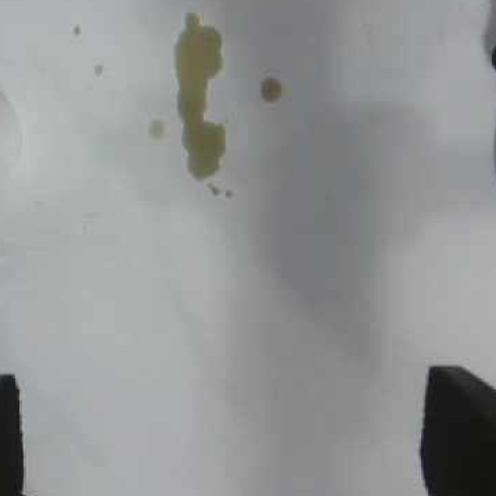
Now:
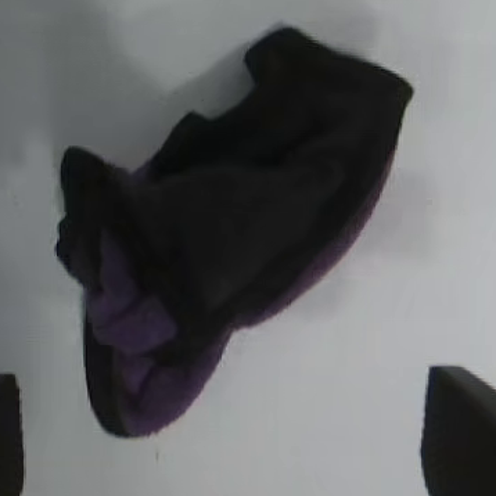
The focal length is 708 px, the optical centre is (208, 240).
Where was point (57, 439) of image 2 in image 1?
[461, 246]
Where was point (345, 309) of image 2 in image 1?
out of view
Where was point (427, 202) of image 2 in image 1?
out of view
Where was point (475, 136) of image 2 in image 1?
out of view
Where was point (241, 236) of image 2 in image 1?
out of view
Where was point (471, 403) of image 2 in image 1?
on the gripper
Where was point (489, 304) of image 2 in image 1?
out of view
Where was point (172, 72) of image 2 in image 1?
out of view
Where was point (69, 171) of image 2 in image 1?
out of view
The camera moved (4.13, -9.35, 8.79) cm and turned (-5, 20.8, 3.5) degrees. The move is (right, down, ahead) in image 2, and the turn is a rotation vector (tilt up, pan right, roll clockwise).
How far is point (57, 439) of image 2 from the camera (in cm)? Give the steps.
Match in image 1: (461, 246)
Lens distortion: small
With the camera's turn undone = (461, 246) rotated by (5, -20.8, -3.5) degrees = (192, 178)
Parallax in y = 178 - 439 = -261 px
Pixels from centre = 178 - 240 = -62 px
Depth = (focal length * move down - pixels from centre * move ahead) / parallax = (708 * (-9.35) - (-62) * 8.79) / (-261) = (-6619.8 - (-544.98)) / (-261) = -6074.82 / (-261) = 23.3 cm
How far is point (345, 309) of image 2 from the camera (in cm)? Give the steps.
Match in image 1: out of view, so can't triangulate
Estimated depth: about 20.6 cm
